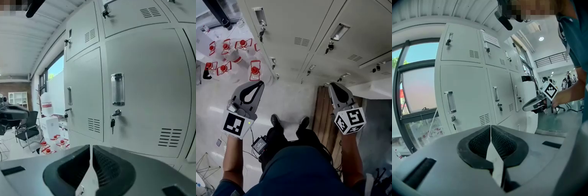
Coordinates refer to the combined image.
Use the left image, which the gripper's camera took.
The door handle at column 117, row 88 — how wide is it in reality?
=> 4.6 cm
